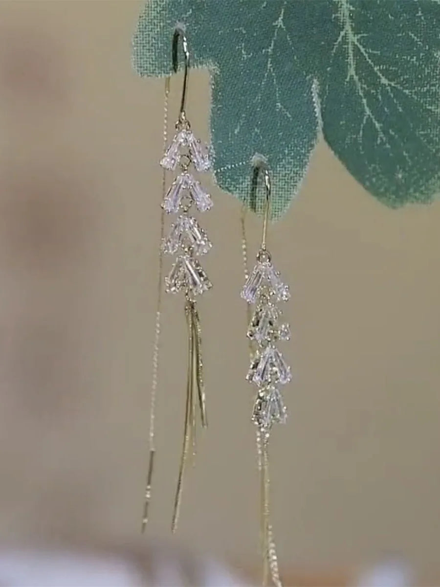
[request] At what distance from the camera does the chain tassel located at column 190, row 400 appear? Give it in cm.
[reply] 19.1
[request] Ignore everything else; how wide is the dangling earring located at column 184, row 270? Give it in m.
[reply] 0.008
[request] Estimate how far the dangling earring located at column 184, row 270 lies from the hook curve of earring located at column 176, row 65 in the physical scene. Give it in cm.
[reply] 3.8
